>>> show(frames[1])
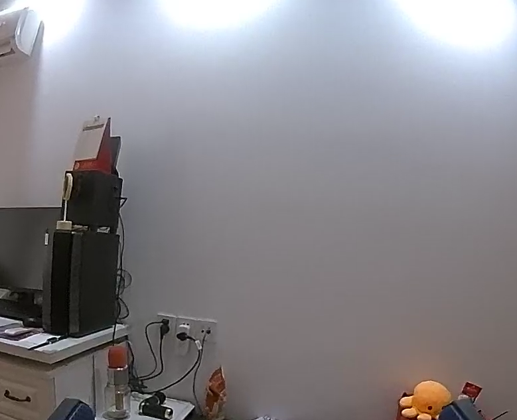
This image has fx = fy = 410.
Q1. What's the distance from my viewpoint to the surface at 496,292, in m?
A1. 1.37 meters

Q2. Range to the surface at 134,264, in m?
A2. 1.59 meters

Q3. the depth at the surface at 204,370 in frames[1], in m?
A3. 1.49 meters

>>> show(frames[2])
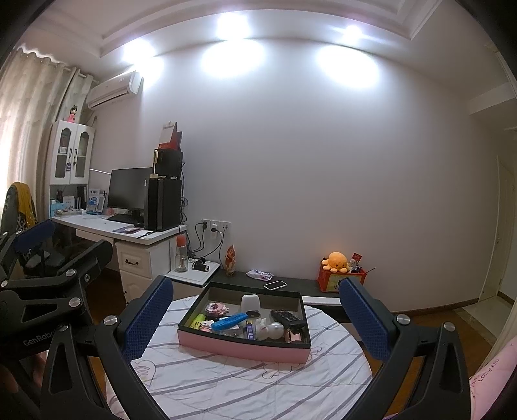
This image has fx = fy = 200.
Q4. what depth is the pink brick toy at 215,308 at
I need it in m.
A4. 0.50 meters

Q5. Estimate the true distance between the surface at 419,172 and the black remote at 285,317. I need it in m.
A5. 1.73 meters

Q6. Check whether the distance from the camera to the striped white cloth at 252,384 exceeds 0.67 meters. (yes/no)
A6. no

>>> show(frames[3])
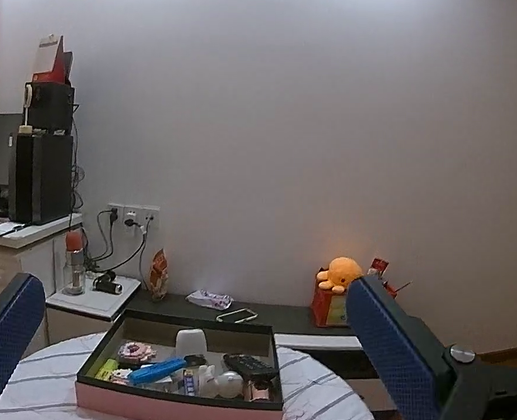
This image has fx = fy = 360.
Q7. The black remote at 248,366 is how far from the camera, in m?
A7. 0.52 meters

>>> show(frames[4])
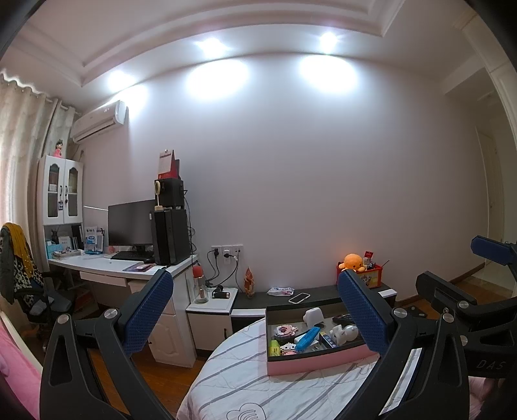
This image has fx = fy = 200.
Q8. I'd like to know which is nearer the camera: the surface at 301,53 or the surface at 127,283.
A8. the surface at 127,283

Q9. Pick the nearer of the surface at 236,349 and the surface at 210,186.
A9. the surface at 236,349

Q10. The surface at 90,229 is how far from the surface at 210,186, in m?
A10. 1.45 meters

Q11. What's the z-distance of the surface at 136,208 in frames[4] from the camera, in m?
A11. 1.40 meters

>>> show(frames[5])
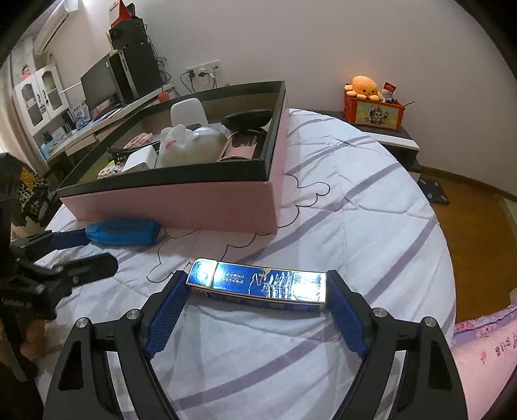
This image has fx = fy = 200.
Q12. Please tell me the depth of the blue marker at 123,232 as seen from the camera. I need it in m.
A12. 0.16 meters

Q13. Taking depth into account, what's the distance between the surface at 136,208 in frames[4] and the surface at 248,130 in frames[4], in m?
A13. 1.10 meters

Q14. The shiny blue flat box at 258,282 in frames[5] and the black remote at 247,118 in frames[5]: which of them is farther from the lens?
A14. the black remote

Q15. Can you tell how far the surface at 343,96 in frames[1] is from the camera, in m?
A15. 1.56 meters

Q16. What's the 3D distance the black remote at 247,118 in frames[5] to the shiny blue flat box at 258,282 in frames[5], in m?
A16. 0.12 meters

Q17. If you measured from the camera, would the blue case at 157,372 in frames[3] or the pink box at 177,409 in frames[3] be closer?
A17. the pink box

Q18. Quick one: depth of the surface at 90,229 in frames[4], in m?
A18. 1.60 meters

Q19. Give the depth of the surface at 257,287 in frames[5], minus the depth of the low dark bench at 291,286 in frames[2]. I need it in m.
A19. -1.27 meters

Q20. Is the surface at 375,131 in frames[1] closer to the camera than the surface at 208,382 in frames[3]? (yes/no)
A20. no

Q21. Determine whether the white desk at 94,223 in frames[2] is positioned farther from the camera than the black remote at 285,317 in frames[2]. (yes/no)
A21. yes

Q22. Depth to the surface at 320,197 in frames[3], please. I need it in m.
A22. 1.57 meters

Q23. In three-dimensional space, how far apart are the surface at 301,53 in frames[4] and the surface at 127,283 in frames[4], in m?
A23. 2.42 meters

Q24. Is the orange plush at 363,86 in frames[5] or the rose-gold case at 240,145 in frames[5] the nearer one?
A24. the rose-gold case

